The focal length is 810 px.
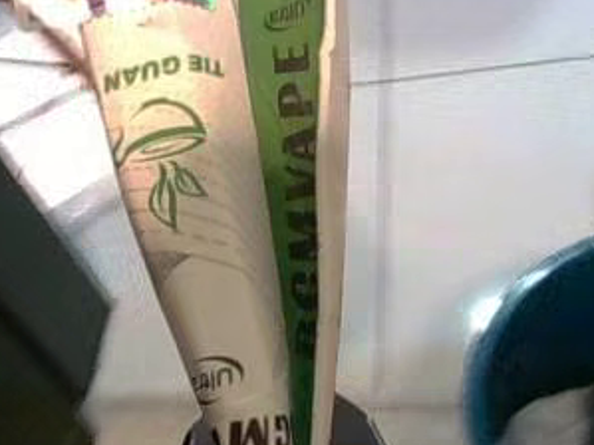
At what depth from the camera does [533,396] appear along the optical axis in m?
0.666

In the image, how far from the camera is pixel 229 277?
0.246 ft

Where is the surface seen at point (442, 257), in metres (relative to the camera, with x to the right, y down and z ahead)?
(0.166, 0.042, 0.963)

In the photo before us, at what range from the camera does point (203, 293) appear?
74mm

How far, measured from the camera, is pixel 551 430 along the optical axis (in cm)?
64.2

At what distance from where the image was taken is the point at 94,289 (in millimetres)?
961

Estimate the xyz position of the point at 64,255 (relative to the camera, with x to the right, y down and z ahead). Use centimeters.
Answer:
(-26.3, 3.7, 90.1)

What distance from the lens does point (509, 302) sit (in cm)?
59.6

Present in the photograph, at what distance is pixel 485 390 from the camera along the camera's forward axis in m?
0.573

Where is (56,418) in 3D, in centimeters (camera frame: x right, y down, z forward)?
(-25.7, 20.9, 83.8)

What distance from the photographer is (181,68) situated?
90mm

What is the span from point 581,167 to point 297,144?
3.188 feet

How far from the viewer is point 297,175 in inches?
3.38

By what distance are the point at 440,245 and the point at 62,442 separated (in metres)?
0.484
